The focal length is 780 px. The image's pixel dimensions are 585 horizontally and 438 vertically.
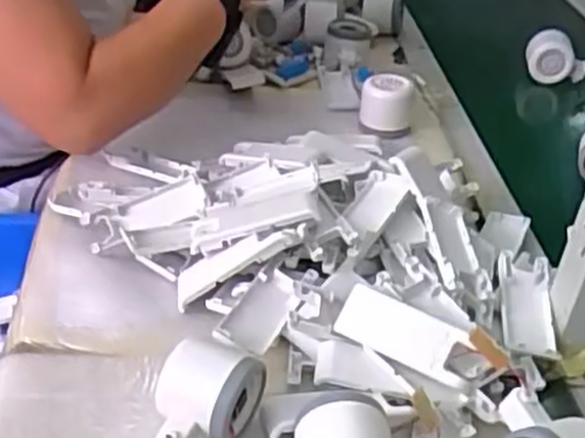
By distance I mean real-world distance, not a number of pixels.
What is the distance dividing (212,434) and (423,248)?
25.4cm

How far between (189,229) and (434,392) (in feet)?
0.774

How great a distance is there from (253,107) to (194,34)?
216 millimetres

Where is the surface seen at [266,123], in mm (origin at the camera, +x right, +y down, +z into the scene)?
(-29, -103, 866)

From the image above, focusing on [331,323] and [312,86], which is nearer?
[331,323]

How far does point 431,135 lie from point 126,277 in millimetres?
419

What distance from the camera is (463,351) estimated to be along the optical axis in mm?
526

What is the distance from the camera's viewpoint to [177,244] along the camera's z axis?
604mm

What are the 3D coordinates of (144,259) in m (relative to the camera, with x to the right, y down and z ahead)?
(-0.117, 0.033, 0.611)

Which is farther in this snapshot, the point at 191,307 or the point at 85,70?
the point at 85,70

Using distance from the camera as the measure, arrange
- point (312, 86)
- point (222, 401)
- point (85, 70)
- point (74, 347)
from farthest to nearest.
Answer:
point (312, 86) > point (85, 70) > point (74, 347) > point (222, 401)

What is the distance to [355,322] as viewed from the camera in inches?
21.60

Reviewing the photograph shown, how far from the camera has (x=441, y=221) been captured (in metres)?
0.648

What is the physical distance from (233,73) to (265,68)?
2.80 inches

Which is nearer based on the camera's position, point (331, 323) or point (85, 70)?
point (331, 323)

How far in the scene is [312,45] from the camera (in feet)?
3.404

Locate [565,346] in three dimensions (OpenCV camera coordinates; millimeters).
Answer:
(207, 97, 585)

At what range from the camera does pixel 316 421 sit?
0.457 metres

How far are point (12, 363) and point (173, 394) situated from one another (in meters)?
0.139

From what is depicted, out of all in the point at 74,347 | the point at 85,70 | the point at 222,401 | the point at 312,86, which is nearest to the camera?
the point at 222,401

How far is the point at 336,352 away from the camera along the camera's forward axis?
54.6 cm

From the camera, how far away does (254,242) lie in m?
0.592

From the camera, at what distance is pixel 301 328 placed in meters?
0.549
